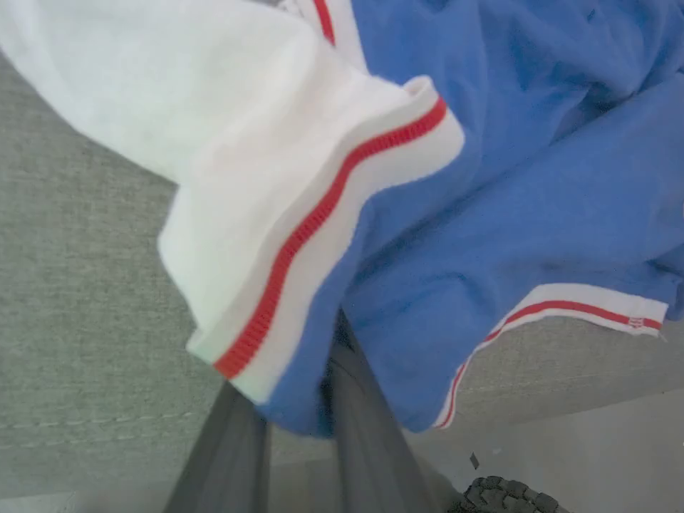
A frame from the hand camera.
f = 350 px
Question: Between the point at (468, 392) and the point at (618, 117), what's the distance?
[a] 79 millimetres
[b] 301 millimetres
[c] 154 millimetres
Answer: [c] 154 millimetres

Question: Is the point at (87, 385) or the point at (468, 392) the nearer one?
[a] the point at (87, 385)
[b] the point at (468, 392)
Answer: [a] the point at (87, 385)

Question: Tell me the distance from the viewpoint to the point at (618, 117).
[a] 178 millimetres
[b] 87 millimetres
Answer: [a] 178 millimetres

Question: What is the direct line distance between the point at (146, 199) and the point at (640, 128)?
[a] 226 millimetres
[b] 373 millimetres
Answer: [a] 226 millimetres

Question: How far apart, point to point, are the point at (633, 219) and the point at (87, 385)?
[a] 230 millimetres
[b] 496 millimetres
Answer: [a] 230 millimetres

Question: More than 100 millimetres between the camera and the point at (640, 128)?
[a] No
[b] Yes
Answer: [b] Yes

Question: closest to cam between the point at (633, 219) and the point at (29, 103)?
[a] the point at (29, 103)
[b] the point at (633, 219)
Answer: [a] the point at (29, 103)

